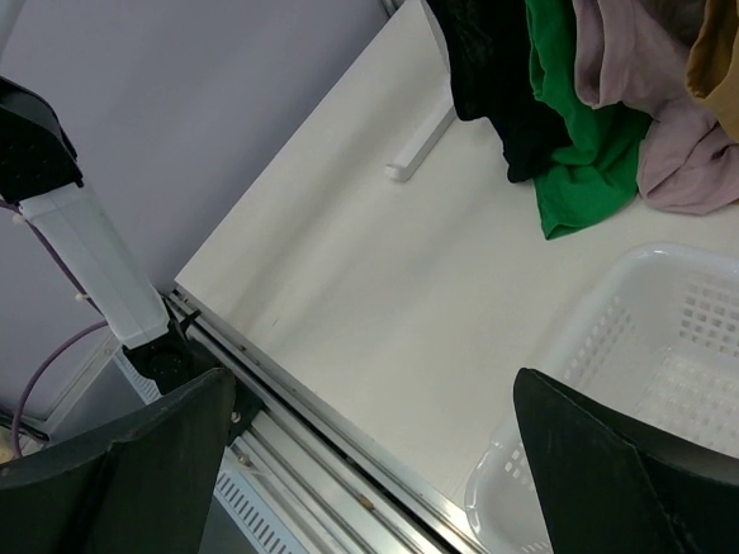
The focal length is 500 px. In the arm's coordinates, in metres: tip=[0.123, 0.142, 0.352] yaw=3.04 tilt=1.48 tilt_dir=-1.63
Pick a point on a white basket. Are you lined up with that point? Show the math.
White basket: at (671, 342)
Where the gripper would land if it went straight down: (568, 543)
Gap right in the picture ≈ 0.121 m
Gap up in the picture ≈ 0.148 m
Picture right, in the arm's axes = (cos(yaw), sin(yaw)) = (cos(3.04), sin(3.04)) = (-0.995, 0.101)
Picture up, in the arm's axes = (-sin(yaw), cos(yaw)) = (-0.101, -0.995)
Move = gap right × picture right + gap up × picture up = 0.121 × (-0.995, 0.101) + 0.148 × (-0.101, -0.995) = (-0.135, -0.135) m
New position = tip + move = (0.123, 0.142) + (-0.135, -0.135) = (-0.012, 0.007) m
Distance to move = √((-0.135)² + (-0.135)²) = 0.191 m
Lined up (within 0.02 m)? 0.191 ≥ 0.02, so no
